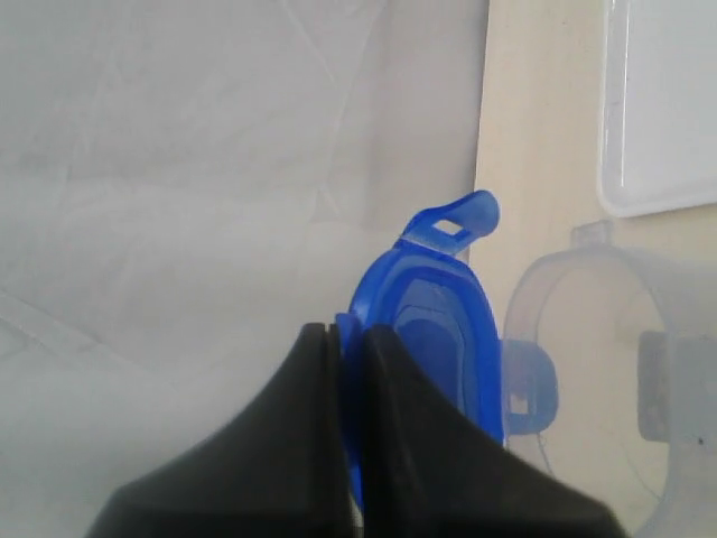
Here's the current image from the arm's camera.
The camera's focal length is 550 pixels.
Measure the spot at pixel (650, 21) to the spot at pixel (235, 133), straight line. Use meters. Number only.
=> 0.402
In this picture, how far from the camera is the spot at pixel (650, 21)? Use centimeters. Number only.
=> 37.9
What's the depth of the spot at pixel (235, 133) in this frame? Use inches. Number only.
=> 23.8
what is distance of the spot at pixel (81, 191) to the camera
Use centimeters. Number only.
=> 57.4
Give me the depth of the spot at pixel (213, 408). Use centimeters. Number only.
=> 58.2
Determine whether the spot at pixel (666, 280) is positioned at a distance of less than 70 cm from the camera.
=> Yes.
